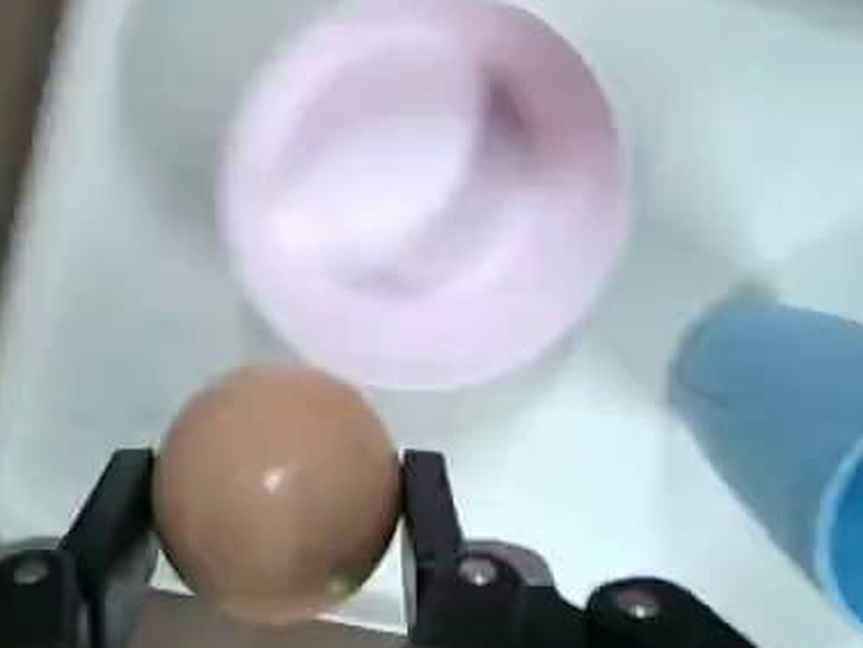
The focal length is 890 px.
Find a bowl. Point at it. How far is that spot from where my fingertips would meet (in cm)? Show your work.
Where the fingertips would meet: pixel (281, 502), depth: about 15.6 cm
Bowl: pixel (424, 184), depth: about 28.6 cm
Ahead = object depth - fingertip depth = 28.6 - 15.6 = 13.0 cm
Right of the fingertips: about 3.9 cm
Down from the fingertips: about -6.0 cm
Total distance = sqrt(ahead^2 + right^2 + down^2) = sqrt(13.0^2 + 3.9^2 + (-6.0)^2) = 14.8 cm
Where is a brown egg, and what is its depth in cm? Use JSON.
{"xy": [275, 491], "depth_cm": 13.7}
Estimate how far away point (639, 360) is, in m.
0.318
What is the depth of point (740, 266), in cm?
31.5
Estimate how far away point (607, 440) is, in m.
0.324
